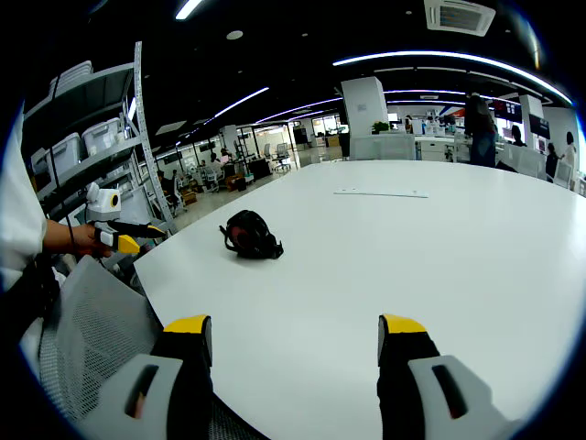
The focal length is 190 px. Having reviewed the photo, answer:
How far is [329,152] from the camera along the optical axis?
16.395ft

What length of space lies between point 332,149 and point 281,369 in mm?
5542

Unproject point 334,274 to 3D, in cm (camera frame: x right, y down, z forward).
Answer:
(5.6, 7.1, 27.4)

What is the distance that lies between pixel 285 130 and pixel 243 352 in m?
5.62

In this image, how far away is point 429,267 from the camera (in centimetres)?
23.1

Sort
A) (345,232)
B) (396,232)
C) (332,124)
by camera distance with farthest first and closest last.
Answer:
1. (332,124)
2. (345,232)
3. (396,232)

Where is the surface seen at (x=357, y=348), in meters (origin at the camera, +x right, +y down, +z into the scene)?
(0.062, 0.125, 0.161)

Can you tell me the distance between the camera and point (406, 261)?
0.26 metres

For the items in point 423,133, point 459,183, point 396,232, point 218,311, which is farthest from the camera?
point 423,133

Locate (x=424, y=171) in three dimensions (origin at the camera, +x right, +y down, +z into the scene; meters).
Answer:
(0.538, -0.226, 0.664)

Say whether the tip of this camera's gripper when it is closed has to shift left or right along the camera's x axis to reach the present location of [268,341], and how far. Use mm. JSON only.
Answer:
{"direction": "left", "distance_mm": 35}

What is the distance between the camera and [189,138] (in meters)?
4.66

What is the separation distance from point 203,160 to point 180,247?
17.341ft

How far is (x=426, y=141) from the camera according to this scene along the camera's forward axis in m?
2.29

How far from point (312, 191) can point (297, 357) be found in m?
0.57

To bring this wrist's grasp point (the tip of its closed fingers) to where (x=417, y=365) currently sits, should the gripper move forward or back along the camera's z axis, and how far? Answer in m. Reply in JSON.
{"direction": "back", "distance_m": 0.052}

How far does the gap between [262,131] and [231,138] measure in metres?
0.92

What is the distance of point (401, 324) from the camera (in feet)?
0.38

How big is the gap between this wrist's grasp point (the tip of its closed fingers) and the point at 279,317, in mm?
112

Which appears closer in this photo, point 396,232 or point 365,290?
point 365,290

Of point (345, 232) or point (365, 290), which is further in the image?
point (345, 232)

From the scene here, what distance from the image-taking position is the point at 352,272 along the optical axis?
0.27 metres

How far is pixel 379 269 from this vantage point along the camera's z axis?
0.848 feet

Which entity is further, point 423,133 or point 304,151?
point 304,151

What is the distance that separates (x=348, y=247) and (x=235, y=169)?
515.6 centimetres

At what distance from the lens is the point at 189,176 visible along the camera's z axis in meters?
4.89

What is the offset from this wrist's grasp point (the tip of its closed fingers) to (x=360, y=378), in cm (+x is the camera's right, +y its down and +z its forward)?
(5.5, 7.8, 0.5)
